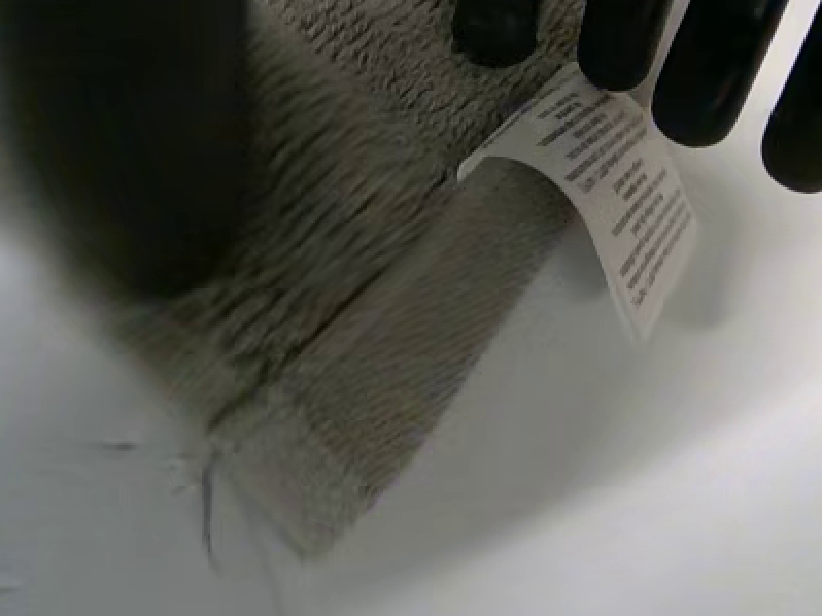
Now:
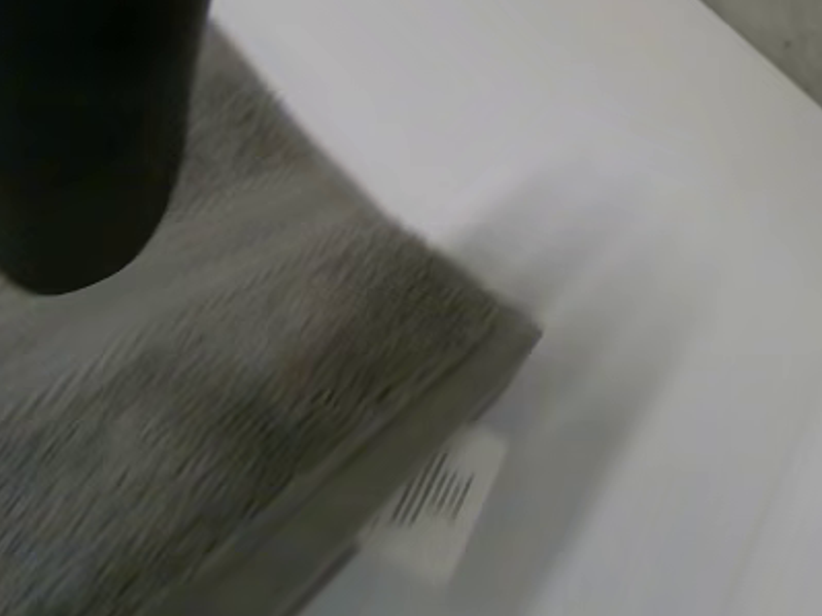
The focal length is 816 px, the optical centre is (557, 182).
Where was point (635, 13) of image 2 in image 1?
out of view
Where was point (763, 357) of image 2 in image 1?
out of view
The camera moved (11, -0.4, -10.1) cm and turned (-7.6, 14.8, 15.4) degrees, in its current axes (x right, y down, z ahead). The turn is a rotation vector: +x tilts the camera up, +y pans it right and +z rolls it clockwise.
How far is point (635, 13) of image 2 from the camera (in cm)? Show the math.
Match in image 1: out of view, so can't triangulate
Depth by eye: about 53.6 cm
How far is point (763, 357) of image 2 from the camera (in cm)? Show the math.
Match in image 1: out of view, so can't triangulate
Depth by eye: about 35.8 cm
